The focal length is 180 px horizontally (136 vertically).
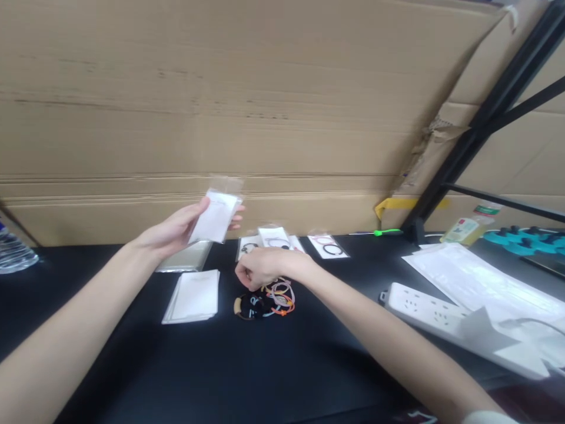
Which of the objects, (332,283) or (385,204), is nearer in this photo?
(332,283)

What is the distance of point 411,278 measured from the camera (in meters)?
0.440

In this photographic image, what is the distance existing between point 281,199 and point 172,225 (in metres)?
0.281

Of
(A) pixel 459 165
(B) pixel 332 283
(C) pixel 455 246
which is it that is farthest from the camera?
(C) pixel 455 246

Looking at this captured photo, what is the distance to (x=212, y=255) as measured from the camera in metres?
0.422

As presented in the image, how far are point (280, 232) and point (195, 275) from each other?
0.235 m

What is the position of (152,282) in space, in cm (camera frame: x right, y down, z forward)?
(-25.4, 18.1, 34.6)

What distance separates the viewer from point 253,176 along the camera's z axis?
16.37 inches

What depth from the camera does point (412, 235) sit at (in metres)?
0.580

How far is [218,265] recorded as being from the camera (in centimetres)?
39.7

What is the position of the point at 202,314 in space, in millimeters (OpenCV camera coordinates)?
(-133, 223, 301)

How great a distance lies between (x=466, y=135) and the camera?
1.349 ft

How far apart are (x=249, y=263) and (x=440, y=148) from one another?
537 millimetres

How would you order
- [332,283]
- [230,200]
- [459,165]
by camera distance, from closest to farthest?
[332,283] → [230,200] → [459,165]

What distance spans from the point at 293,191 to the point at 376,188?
0.240 meters

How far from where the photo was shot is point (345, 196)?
0.505 meters

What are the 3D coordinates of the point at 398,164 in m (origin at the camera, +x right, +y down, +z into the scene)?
(0.300, -0.162, 0.481)

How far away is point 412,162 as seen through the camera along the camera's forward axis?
19.16 inches

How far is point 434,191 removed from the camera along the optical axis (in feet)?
1.651

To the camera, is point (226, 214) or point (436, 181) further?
point (436, 181)

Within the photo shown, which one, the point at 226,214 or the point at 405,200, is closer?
the point at 226,214

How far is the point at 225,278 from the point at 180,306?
9.3 centimetres

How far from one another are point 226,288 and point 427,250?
527 mm
